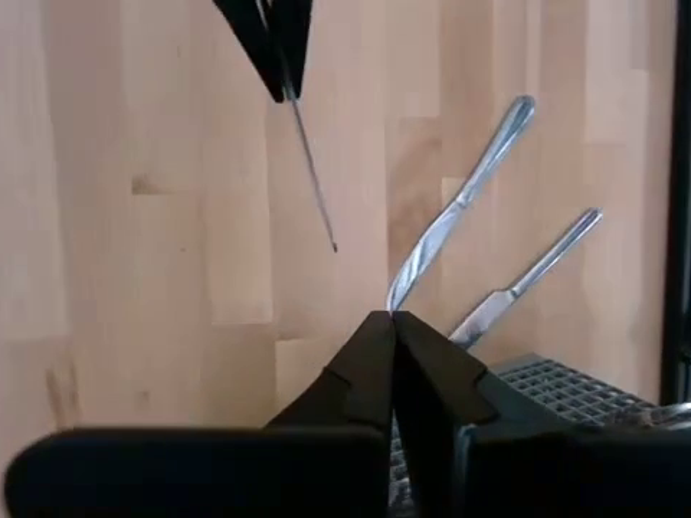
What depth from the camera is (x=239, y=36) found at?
161 mm

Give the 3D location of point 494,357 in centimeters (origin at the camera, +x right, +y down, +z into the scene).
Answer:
(13.2, 8.7, 41.5)

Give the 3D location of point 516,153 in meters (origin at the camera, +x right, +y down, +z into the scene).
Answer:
(0.146, -0.091, 0.400)

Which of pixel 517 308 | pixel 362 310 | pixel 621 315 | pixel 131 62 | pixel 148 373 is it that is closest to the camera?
pixel 131 62

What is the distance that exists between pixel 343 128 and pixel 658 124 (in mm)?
307

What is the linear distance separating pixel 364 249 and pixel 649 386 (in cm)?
33.0

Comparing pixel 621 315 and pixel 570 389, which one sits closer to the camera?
pixel 570 389

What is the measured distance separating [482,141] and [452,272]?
11.2cm

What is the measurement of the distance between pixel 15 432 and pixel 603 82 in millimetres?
544

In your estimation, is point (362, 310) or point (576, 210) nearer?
point (362, 310)

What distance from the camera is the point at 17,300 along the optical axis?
0.31m

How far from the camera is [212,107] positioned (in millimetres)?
334

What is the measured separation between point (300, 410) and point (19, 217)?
1.072 ft

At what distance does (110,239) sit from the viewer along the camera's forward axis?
12.81 inches

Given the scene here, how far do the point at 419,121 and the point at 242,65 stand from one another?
14.2cm

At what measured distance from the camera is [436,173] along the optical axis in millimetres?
384

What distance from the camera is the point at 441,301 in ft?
1.30

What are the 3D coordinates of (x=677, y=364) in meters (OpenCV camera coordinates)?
(0.321, 0.103, 0.451)

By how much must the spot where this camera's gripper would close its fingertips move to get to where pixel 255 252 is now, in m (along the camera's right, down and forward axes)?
(-0.078, -0.023, 0.243)

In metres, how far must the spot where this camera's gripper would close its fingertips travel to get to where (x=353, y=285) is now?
0.27

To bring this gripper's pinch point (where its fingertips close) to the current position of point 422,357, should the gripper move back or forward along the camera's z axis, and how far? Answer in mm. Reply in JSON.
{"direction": "back", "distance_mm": 28}

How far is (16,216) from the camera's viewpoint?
30.9 cm

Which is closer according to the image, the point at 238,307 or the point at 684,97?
the point at 238,307

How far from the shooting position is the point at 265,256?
35.4 cm

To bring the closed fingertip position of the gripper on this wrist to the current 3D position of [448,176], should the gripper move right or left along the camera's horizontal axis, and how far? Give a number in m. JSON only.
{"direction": "right", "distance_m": 0.074}

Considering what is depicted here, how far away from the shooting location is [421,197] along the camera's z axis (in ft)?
1.25

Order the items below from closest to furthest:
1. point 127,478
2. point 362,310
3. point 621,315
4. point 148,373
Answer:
point 127,478, point 148,373, point 362,310, point 621,315
